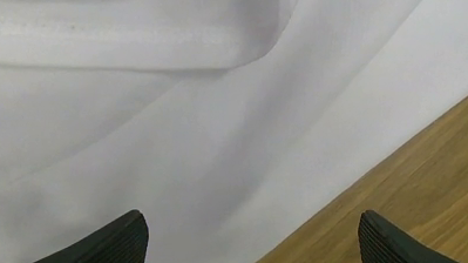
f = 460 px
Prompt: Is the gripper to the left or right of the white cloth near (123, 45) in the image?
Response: Right.

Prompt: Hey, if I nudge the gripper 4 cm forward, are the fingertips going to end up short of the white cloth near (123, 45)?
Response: Yes.

